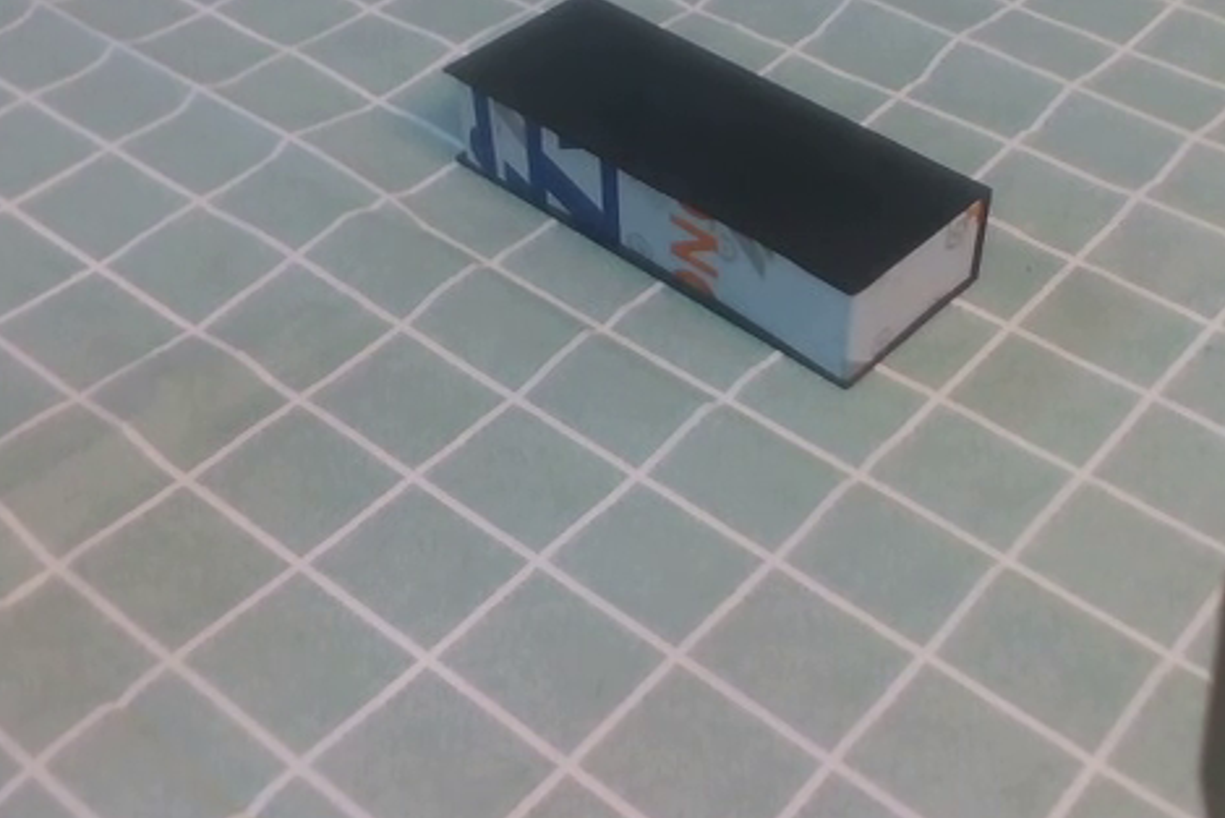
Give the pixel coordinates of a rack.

not in the image

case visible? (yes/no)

yes

